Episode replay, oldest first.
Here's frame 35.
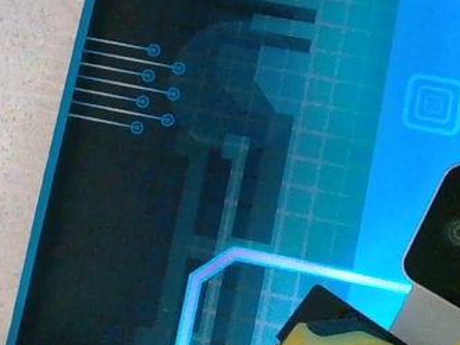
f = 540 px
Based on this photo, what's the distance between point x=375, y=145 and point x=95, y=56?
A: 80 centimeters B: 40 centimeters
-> B
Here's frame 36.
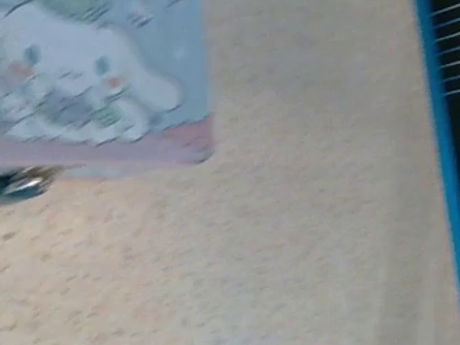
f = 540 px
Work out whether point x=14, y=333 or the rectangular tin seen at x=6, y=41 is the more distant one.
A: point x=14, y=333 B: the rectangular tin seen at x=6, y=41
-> A
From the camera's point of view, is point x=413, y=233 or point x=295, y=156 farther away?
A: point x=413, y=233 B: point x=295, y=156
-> A
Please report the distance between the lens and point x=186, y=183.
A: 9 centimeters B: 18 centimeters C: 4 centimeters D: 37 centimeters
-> D
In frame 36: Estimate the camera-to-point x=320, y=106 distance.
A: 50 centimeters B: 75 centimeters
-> A
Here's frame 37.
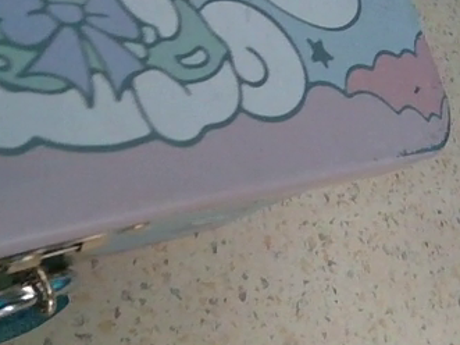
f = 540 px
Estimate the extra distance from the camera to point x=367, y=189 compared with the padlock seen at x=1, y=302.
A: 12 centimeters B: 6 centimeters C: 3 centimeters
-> A
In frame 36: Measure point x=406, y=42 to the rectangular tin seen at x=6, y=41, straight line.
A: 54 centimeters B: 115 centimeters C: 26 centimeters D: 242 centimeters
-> A
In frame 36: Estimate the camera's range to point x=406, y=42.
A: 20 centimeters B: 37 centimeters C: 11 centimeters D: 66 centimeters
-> D
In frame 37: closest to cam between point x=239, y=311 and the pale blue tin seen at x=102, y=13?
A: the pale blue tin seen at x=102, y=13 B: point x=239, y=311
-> A
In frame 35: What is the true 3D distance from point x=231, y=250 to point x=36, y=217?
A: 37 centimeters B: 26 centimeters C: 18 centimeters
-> B
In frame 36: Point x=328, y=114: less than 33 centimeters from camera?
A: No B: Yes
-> A
